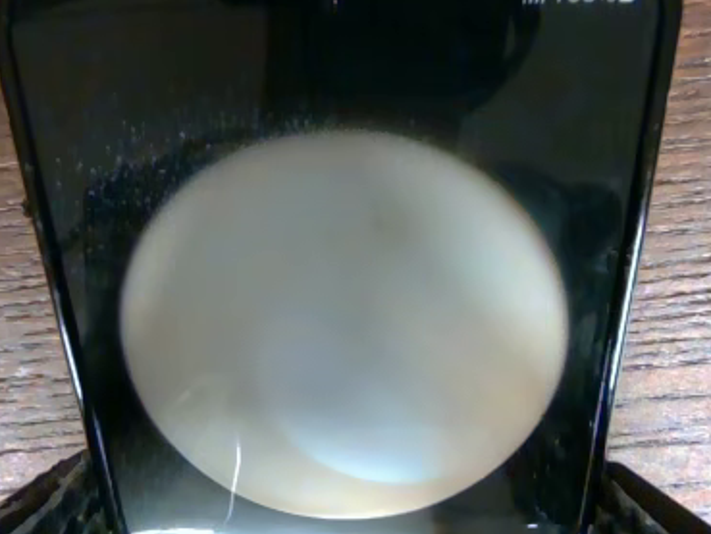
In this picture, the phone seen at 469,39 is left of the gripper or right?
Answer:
right
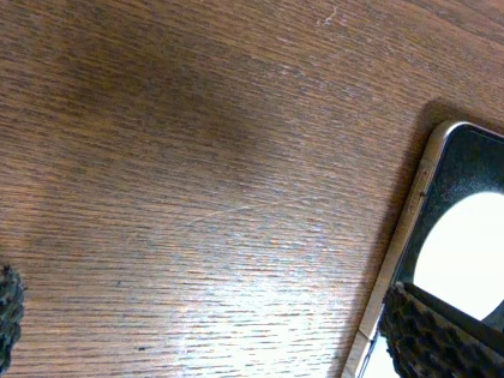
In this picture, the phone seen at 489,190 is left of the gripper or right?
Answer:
right
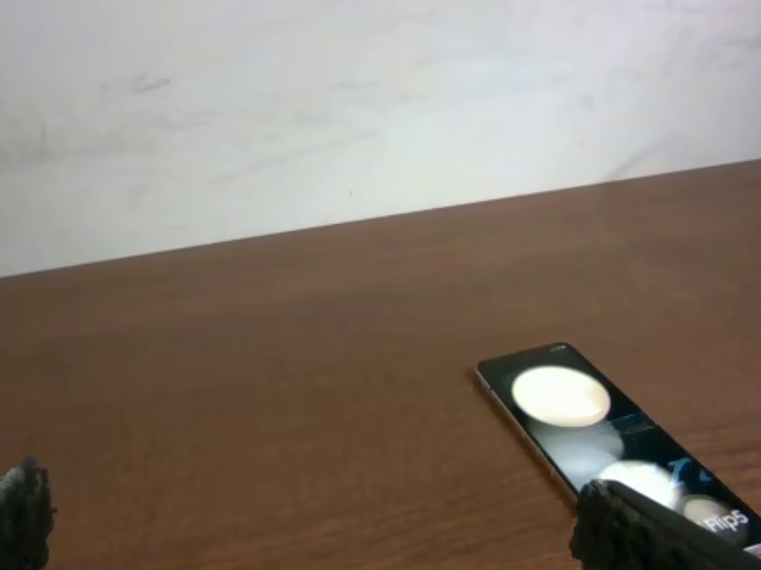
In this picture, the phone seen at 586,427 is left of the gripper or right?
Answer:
right
